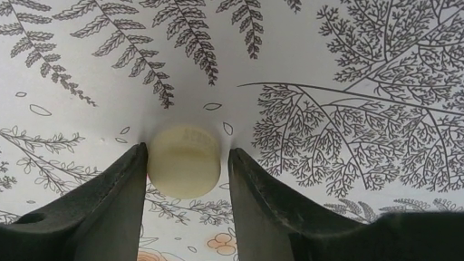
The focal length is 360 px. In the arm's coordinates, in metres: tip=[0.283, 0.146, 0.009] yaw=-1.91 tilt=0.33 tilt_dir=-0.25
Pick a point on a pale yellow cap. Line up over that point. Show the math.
Pale yellow cap: at (184, 167)
Where the gripper would land: (187, 153)
Gap right in the picture: about -0.001 m
Gap up in the picture: about 0.002 m
Picture right, in the arm's axes = (cos(yaw), sin(yaw)) = (cos(-1.91), sin(-1.91)) = (-0.333, -0.943)
Picture up, in the arm's axes = (-sin(yaw), cos(yaw)) = (0.943, -0.333)
Move = gap right * picture right + gap up * picture up = -0.001 * (-0.333, -0.943) + 0.002 * (0.943, -0.333) = (0.002, 0.000) m
Target = tip + move = (0.283, 0.146) + (0.002, 0.000) = (0.285, 0.146) m
Distance to move = sqrt(0.002^2 + 0.000^2) = 0.002 m
Lined up already (within 0.02 m)? 0.002 < 0.02, so yes
